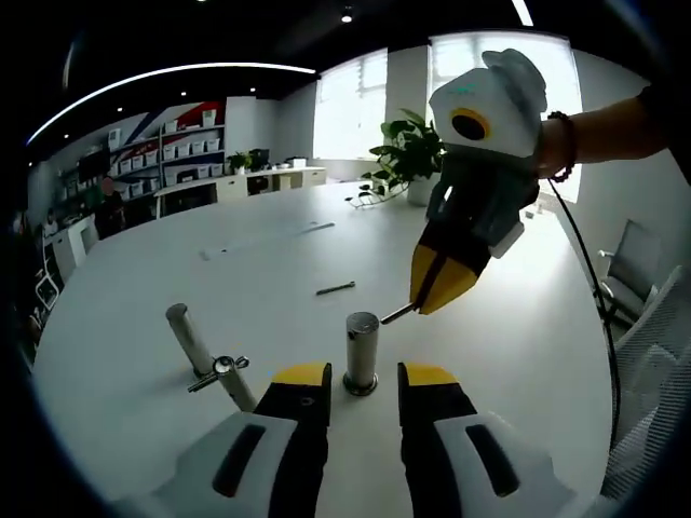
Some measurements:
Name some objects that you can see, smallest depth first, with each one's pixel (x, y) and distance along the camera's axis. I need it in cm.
- metal cylinder: [177, 315], 11.9 cm
- metal cylinder: [361, 379], 14.6 cm
- green potted plant: [410, 158], 69.3 cm
- white storage box: [208, 120], 345.3 cm
- white storage box: [198, 147], 353.5 cm

